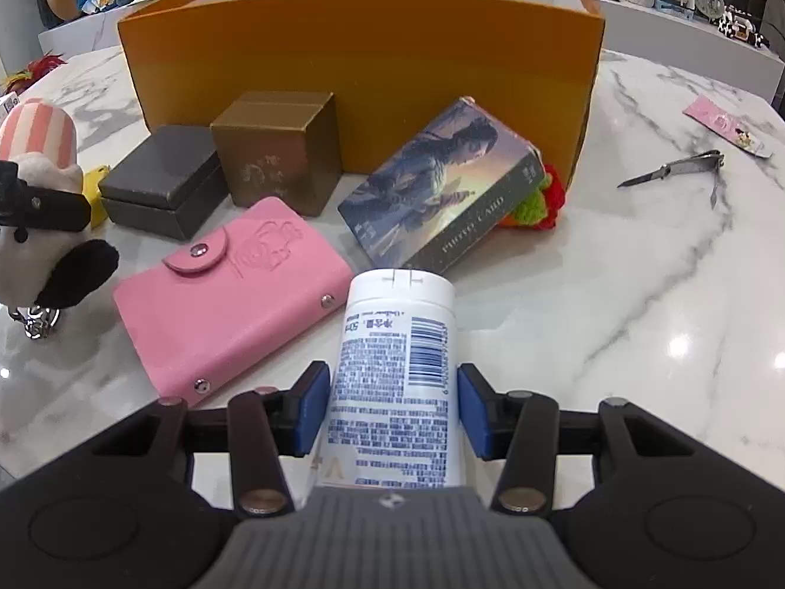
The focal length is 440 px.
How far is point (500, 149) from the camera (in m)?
0.184
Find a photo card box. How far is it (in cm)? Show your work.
Position in the image: (449, 189)
Edges: (369, 258), (511, 130)
Size in pixels = √((511 − 369)² + (258 − 130)²) = 191 px
Actual size ≈ 8.6 cm
Depth = focal length × actual size / size in pixels = 440 × 8.6 / 191 = 19.8 cm
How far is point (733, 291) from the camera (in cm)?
20.1
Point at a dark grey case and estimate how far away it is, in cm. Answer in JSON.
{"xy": [166, 184], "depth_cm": 22.0}
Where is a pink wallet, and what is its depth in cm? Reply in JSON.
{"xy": [237, 296], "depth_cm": 18.3}
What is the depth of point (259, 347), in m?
0.175
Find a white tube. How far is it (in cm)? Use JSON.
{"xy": [395, 360], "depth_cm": 13.0}
